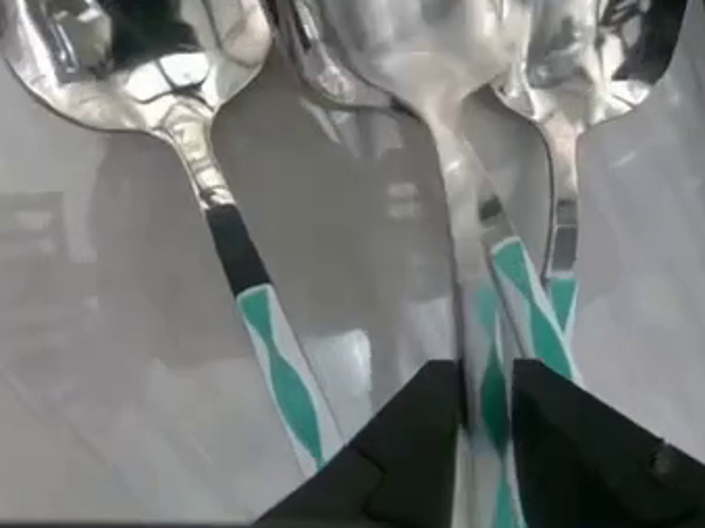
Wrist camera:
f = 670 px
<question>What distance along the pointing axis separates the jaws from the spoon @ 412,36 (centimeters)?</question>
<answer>1.5cm from the fingertips.</answer>
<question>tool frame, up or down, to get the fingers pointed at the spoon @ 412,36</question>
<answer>Move up.</answer>
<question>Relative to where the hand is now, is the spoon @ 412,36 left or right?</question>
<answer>Confirmed: left.</answer>
